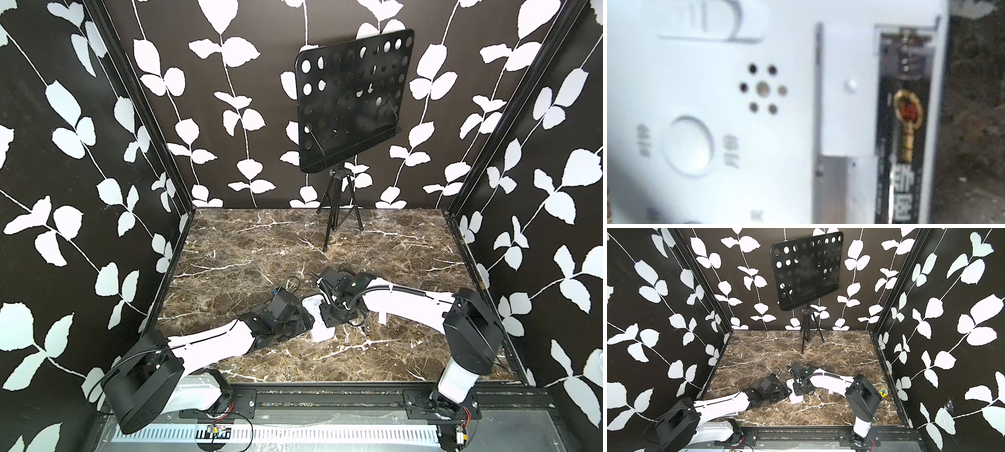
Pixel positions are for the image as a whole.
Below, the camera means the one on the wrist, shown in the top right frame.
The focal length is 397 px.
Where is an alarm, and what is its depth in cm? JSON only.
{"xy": [731, 75], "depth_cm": 7.9}
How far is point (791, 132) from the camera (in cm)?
8.0
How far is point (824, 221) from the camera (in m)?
0.088
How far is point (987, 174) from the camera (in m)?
0.122
